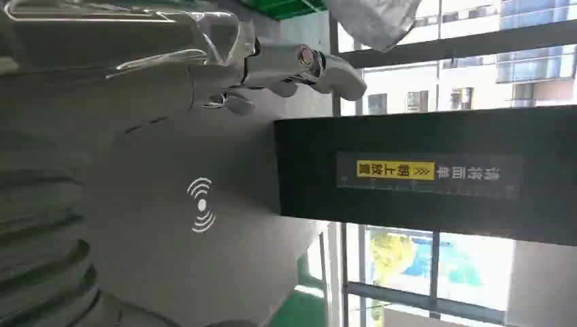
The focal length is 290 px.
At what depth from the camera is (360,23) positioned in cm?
31.5
